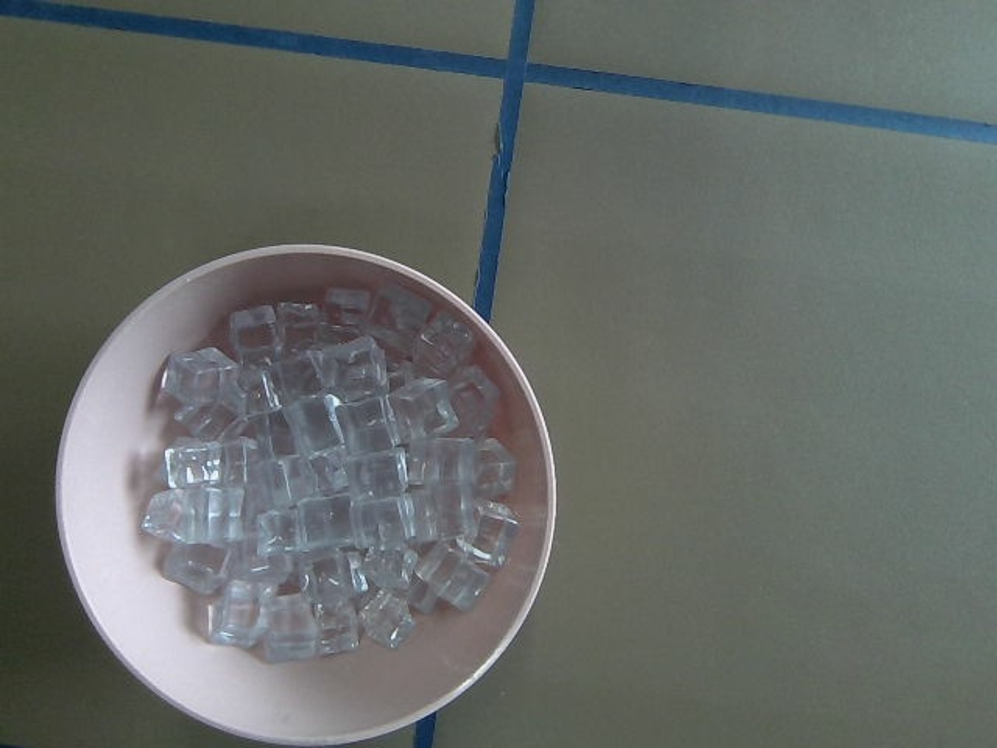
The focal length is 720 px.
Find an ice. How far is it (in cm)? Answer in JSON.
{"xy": [385, 619], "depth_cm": 34.8}
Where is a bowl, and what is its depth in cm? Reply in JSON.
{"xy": [368, 692], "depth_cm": 32.4}
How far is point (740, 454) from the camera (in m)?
0.39
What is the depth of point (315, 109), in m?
0.38
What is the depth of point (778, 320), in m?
0.38
